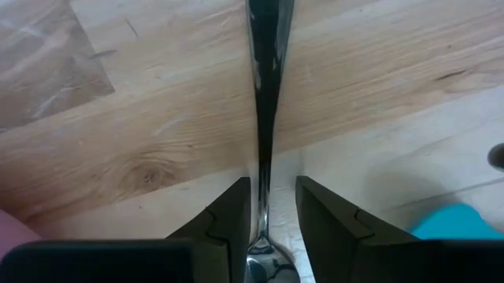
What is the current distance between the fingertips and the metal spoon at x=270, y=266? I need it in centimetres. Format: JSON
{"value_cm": 3.9}
